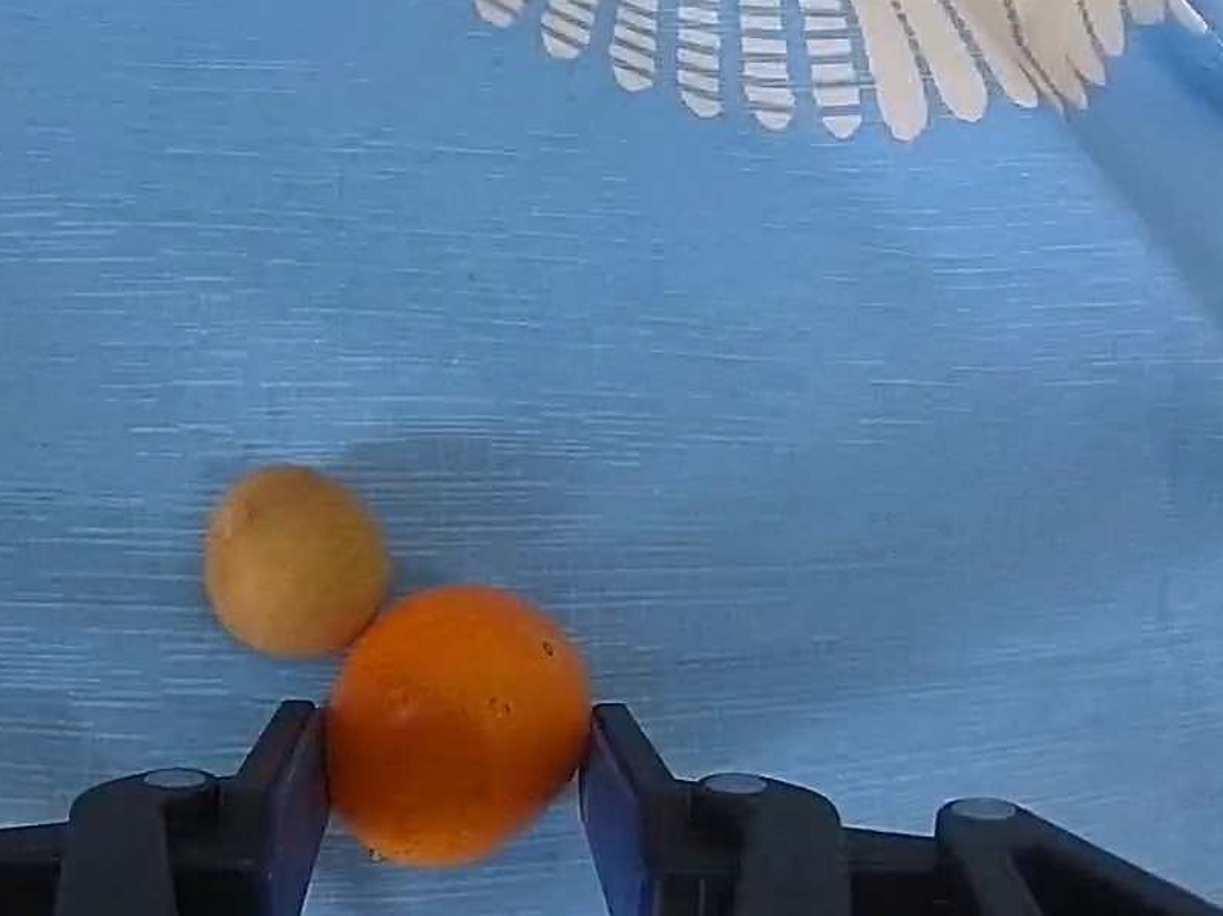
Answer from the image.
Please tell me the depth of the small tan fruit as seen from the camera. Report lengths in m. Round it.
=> Approx. 0.16 m.
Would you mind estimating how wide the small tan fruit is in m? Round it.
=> Approx. 0.03 m.
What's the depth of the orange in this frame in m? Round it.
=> Approx. 0.13 m.
